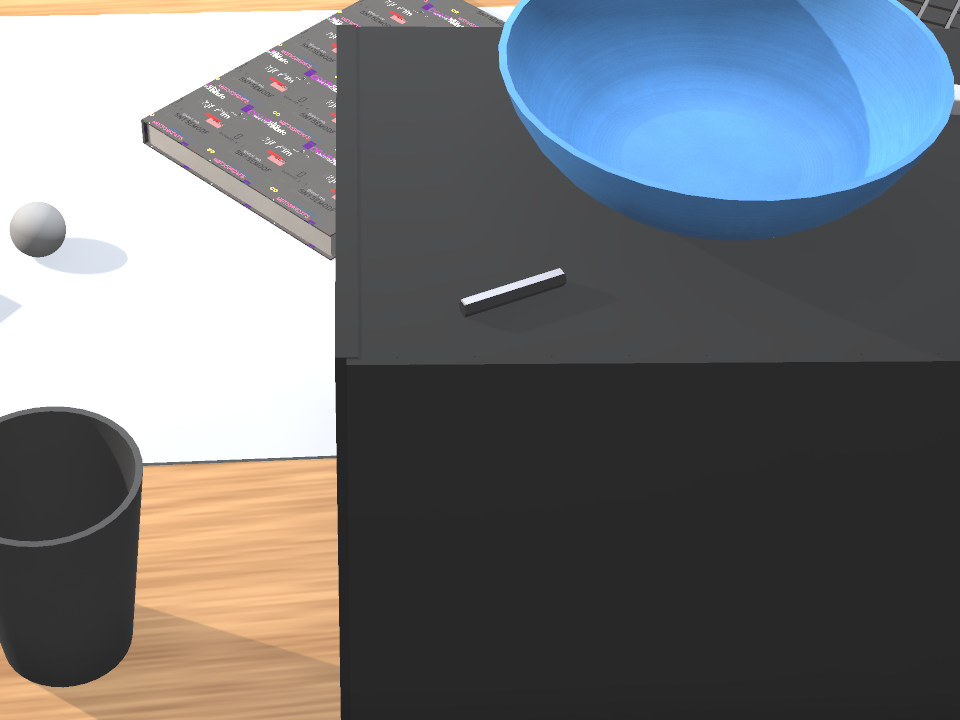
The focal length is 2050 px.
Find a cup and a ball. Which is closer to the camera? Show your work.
Cup: pixel (79, 574), depth ≈ 83.6 cm
Ball: pixel (37, 229), depth ≈ 108.4 cm
Compare the depths: 83.6 < 108.4
Closer: cup
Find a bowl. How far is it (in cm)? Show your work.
Location: (728, 105)
Opposite edges: (521, 120), (947, 120)
Size in the image = 947 − 521 = 426 px
Physical size ≈ 15.8 cm
Depth = focal length × physical size / size in the image = 2050 × 15.8 / 426 = 76.0 cm
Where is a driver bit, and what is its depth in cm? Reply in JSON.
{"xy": [512, 292], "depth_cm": 75.0}
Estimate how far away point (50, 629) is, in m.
0.858
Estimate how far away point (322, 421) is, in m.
1.018
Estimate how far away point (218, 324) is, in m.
1.069
